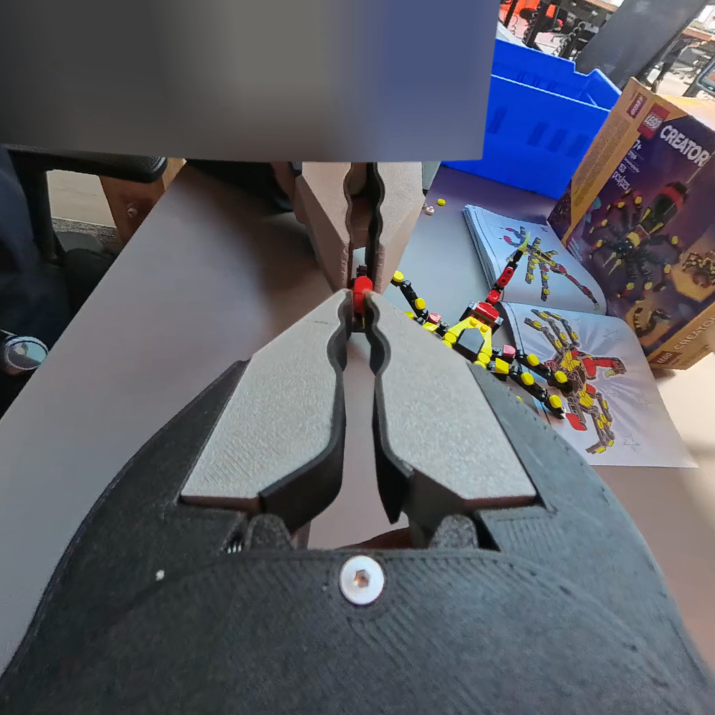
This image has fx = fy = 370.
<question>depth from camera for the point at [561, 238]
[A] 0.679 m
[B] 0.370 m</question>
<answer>B</answer>
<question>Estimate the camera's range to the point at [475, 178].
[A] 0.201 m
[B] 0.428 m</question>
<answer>B</answer>
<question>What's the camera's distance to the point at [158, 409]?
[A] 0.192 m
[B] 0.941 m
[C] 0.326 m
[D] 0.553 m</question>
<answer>A</answer>
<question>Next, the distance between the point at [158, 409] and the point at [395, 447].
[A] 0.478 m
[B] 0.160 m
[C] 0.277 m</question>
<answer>B</answer>
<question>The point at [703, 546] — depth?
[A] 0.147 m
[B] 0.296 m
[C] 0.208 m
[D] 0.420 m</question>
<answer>C</answer>
